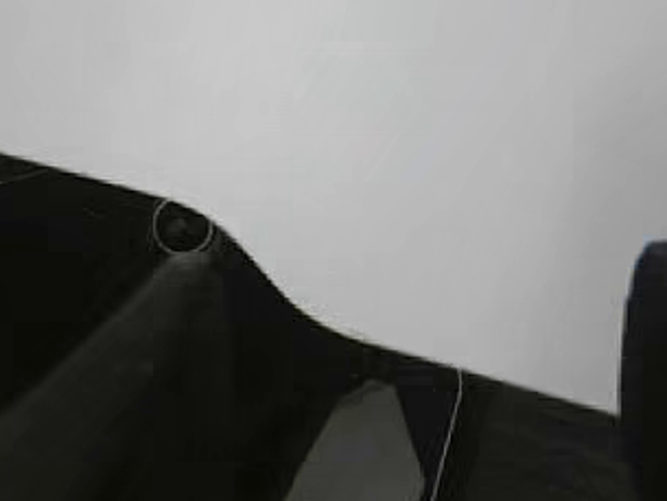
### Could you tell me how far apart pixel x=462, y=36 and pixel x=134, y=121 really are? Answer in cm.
From pixel x=462, y=36 to pixel x=134, y=121 it is 9.8 centimeters.

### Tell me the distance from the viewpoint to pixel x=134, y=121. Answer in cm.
In camera coordinates, pixel x=134, y=121 has a depth of 31.5 centimeters.

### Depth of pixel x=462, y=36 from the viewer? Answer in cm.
The range from the camera to pixel x=462, y=36 is 29.5 centimeters.

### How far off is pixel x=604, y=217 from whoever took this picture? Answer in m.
The z-distance from the camera to pixel x=604, y=217 is 0.297 meters.

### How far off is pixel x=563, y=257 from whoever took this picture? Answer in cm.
In camera coordinates, pixel x=563, y=257 has a depth of 30.1 centimeters.

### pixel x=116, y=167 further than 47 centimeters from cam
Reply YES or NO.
NO

